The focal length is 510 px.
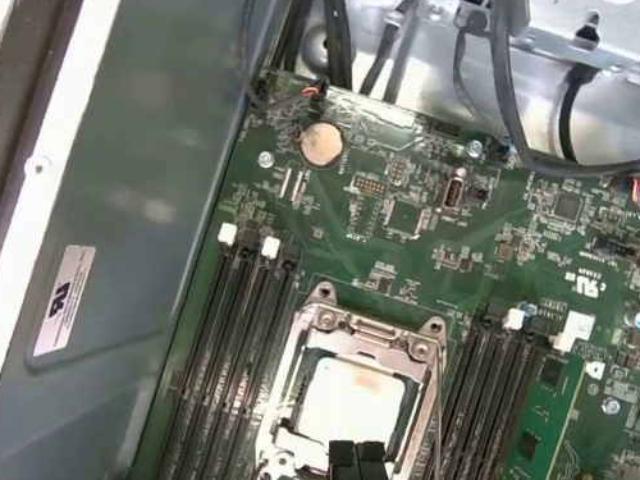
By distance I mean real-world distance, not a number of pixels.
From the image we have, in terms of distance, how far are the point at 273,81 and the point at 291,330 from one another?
0.121 m

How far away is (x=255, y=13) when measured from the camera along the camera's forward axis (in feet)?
0.733

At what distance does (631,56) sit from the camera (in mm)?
166

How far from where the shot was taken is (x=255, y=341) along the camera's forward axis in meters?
0.241

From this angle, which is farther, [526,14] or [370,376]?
[370,376]

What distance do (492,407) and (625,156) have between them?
0.145 metres

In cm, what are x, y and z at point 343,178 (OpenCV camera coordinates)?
(1.1, -2.9, 24.7)

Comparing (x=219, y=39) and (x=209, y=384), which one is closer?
(x=219, y=39)

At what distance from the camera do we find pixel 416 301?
9.53 inches

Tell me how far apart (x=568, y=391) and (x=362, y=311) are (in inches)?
3.76

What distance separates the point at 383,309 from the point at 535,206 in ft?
0.291

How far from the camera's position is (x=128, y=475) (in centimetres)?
23.8

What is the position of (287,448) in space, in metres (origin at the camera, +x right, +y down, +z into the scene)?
(-0.015, 0.097, 0.232)

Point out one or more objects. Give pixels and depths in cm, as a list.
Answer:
- cover [369, 330]: 23.6 cm
- cpu [351, 401]: 23.1 cm

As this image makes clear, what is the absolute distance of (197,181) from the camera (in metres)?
0.218

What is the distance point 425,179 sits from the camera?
0.246 m

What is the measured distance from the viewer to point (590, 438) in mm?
236
